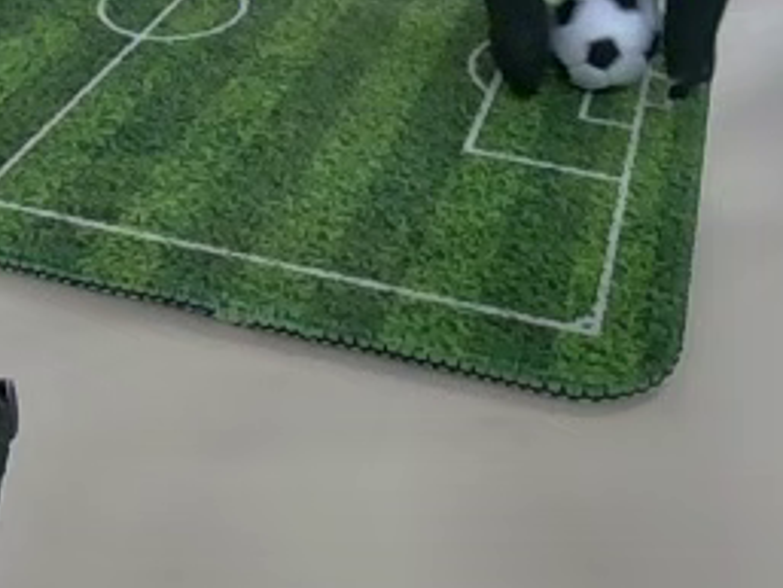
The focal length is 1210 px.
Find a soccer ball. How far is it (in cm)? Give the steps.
Pixel: (610, 16)
Endpoints: (552, 33), (659, 33)
Size in the image = 659 - 552 = 107 px
Actual size: about 2.3 cm
Depth = focal length * actual size / size in the image = 1210 * 2.3 / 107 = 26.0 cm
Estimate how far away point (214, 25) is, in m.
0.262
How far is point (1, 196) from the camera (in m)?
0.205
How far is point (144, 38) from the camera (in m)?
0.257
